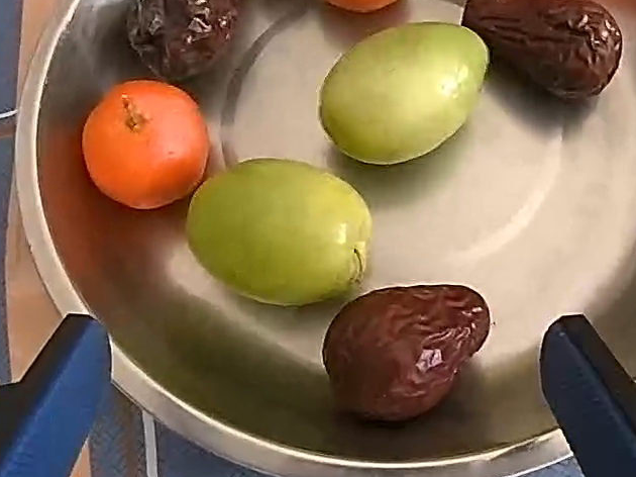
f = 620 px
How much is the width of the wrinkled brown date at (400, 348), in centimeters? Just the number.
3.7
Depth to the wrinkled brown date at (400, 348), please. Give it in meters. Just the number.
0.138
